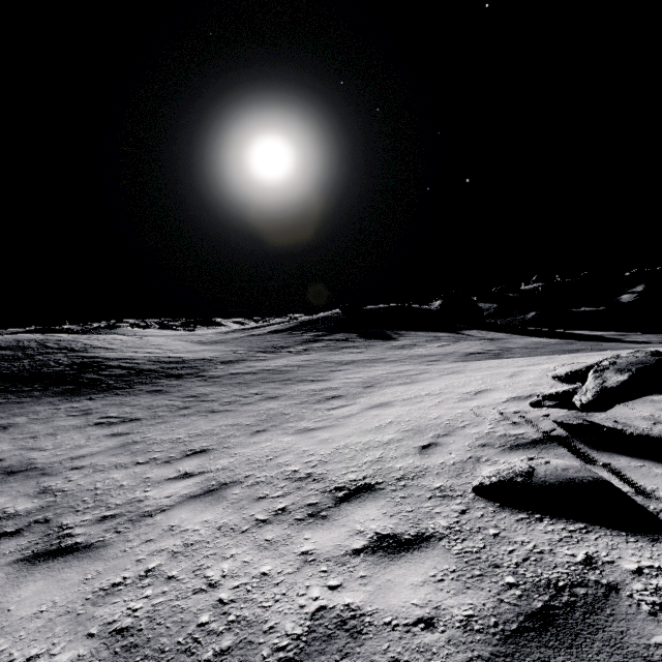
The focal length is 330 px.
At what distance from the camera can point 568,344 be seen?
1521 cm

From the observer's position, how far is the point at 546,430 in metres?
3.86

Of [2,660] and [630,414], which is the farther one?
[630,414]

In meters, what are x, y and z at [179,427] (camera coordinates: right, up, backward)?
(-3.87, -2.47, -8.45)

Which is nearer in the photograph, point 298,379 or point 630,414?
point 630,414

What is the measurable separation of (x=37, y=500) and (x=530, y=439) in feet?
24.5

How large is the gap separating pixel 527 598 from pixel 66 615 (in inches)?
138

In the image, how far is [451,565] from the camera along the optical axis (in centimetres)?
240

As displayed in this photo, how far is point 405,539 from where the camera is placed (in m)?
2.79

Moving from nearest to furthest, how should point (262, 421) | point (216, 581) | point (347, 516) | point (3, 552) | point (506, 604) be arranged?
point (506, 604)
point (216, 581)
point (347, 516)
point (3, 552)
point (262, 421)

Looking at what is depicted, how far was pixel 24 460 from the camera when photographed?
23.6ft

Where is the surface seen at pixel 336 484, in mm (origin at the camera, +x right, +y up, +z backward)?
(70, -1898, -4090)

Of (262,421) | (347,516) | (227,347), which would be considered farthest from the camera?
(227,347)

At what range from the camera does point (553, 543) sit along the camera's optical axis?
240 cm

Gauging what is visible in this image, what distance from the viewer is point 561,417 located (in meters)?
4.56

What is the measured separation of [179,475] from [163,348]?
21294 mm

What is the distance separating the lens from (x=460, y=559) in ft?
8.00

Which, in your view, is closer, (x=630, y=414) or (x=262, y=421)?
(x=630, y=414)

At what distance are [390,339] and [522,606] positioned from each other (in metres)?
21.0

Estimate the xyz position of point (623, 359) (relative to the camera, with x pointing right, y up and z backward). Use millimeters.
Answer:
(3642, -354, -4125)

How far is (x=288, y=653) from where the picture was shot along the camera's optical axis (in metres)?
2.00

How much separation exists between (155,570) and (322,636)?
1905 millimetres

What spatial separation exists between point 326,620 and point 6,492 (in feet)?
22.0
